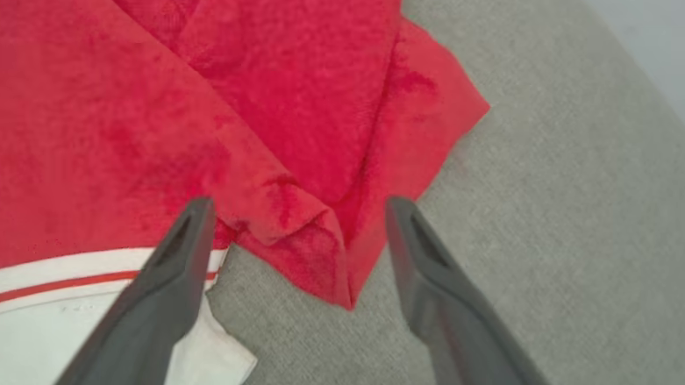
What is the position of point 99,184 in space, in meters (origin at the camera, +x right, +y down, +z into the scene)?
(-0.108, -0.004, 0.179)

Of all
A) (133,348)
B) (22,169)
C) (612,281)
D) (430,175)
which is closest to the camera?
(133,348)

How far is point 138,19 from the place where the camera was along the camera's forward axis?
19.6 cm

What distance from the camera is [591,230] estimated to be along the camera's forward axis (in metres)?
0.277

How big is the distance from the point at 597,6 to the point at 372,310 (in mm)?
496

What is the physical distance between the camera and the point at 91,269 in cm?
17.7

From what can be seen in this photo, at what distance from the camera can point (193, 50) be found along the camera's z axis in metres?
0.195

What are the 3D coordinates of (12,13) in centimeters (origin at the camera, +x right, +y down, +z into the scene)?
(-15.3, -8.4, 17.9)

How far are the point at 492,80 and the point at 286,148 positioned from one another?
0.489 ft

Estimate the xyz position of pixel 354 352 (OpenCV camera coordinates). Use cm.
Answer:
(0.6, 7.8, 21.0)

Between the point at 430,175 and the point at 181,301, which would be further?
the point at 430,175

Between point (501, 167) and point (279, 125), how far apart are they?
137 mm

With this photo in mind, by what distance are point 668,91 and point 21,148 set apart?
63.1 cm

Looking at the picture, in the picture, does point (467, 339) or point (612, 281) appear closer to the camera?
point (467, 339)

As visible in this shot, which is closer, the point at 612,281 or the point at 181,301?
the point at 181,301

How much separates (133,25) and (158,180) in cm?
7.4

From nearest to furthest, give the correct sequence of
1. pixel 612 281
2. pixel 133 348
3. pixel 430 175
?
pixel 133 348 → pixel 430 175 → pixel 612 281

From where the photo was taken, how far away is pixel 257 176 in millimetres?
174

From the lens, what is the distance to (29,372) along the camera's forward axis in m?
0.163

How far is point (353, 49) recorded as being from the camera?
0.689 feet

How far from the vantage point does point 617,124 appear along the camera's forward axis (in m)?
0.316

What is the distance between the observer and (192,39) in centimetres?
19.5

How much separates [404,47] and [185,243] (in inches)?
6.56
